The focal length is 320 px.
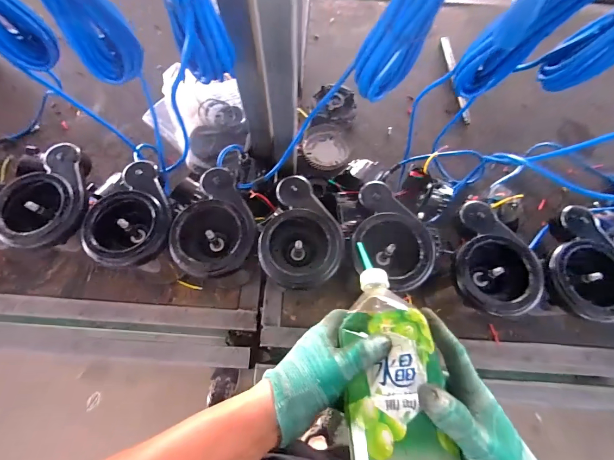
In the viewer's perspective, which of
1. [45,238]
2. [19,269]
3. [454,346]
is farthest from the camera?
[19,269]

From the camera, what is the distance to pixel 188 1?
0.980ft

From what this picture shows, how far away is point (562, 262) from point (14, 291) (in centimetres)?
95.3

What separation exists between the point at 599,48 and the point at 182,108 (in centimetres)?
66.2

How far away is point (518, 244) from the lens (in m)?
0.458

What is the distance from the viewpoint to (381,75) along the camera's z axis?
33.6 centimetres

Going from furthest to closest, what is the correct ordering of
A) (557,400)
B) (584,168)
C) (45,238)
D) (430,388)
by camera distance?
1. (584,168)
2. (557,400)
3. (45,238)
4. (430,388)

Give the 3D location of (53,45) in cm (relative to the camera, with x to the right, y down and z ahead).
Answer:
(-30.0, -21.8, 37.8)

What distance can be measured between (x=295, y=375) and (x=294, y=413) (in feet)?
0.100

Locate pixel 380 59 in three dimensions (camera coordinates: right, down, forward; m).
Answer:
(0.075, -0.174, 0.327)

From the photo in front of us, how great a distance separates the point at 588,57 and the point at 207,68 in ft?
1.379

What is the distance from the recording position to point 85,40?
33.4 centimetres

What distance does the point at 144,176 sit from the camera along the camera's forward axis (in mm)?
496

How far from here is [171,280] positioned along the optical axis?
0.620 m

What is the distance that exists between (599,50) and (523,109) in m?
0.513

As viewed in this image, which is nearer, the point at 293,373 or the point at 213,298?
the point at 293,373

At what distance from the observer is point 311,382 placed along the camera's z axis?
0.288 m

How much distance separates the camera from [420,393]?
0.899 ft

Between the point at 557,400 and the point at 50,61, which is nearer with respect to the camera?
the point at 50,61

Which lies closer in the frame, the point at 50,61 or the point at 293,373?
the point at 293,373

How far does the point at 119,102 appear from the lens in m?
0.719

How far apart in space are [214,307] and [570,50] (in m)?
0.636

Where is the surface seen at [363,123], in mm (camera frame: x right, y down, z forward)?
(128, -242, 730)
